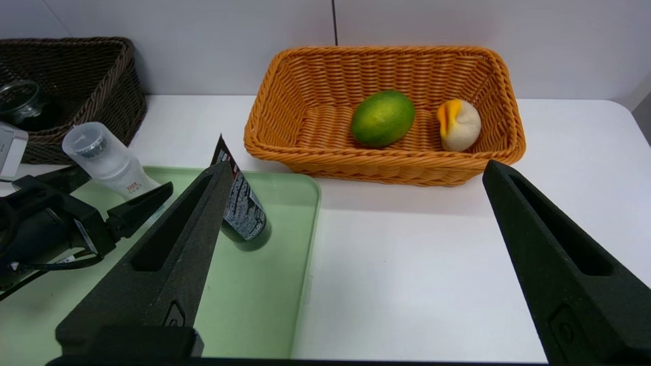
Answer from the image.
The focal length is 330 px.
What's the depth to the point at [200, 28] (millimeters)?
It's about 455 mm away.
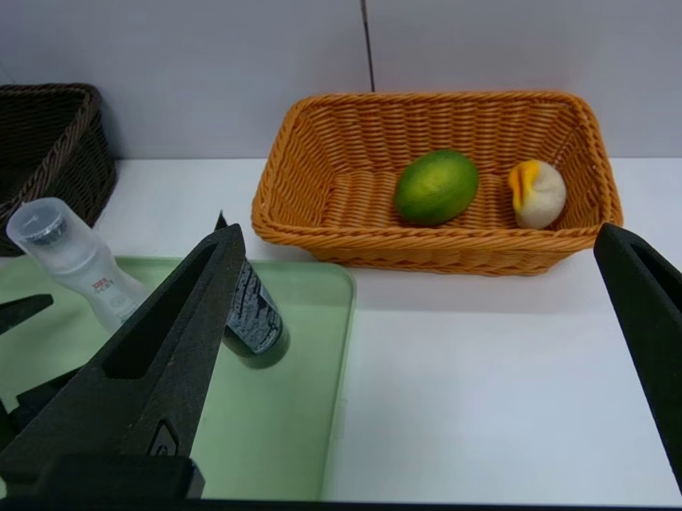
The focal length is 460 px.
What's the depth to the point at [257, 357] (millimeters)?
It's about 381 mm away.
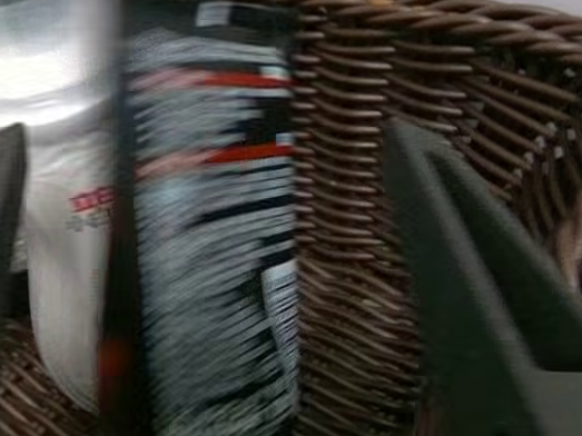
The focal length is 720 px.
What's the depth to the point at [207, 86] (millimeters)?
It's about 127 mm away.
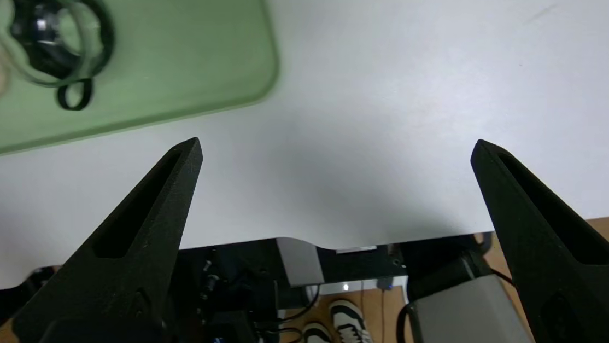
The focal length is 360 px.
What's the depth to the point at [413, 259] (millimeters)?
It's about 370 mm away.
